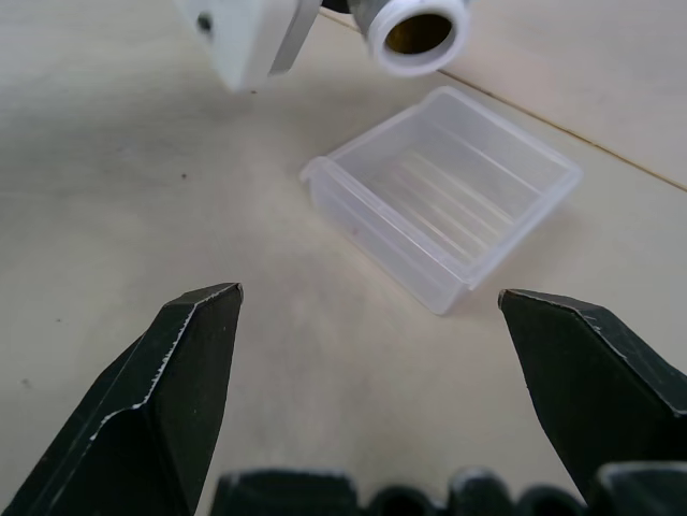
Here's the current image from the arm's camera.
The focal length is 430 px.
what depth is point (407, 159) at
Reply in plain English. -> Maybe 0.268 m.
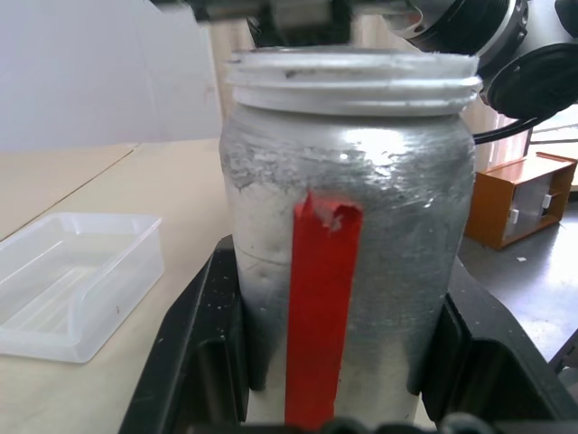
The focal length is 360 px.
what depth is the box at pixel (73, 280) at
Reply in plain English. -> Maybe 0.280 m.
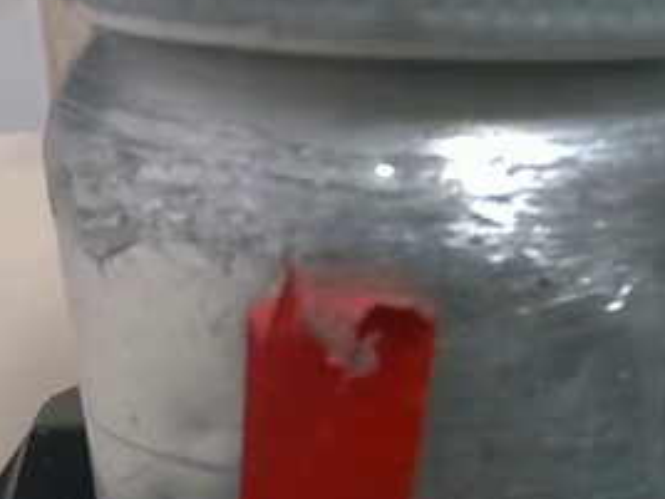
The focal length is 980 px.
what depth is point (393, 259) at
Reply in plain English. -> Maybe 0.055 m.
